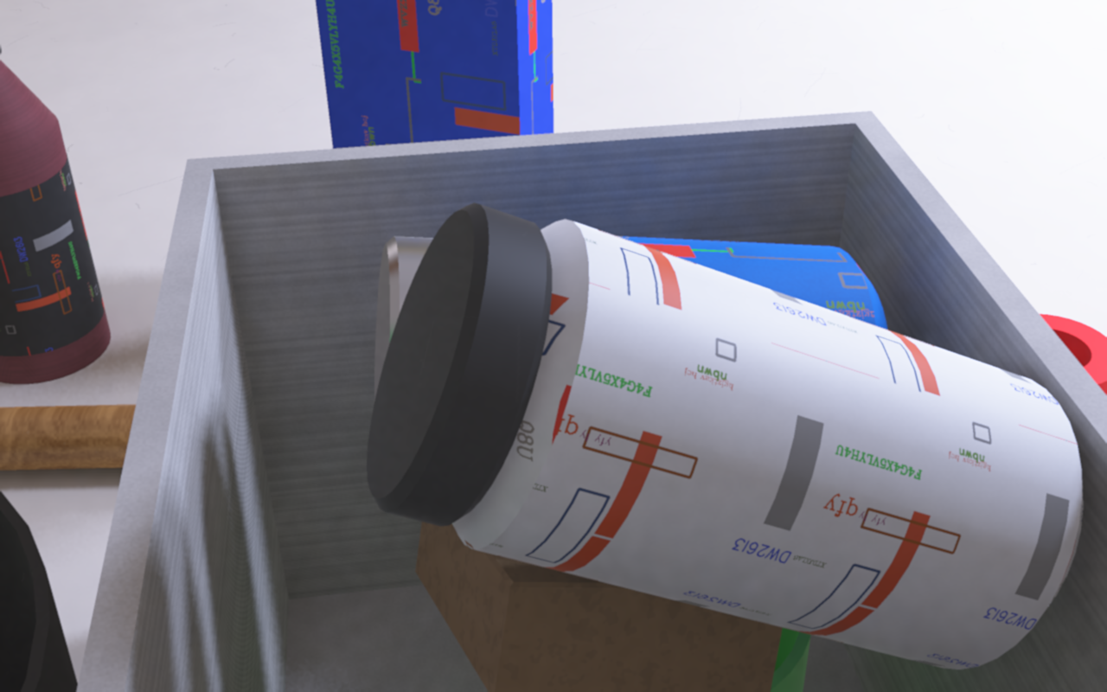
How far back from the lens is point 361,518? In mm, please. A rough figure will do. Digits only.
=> 439
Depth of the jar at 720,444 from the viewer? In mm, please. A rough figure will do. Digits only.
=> 228
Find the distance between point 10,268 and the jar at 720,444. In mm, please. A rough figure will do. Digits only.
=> 402
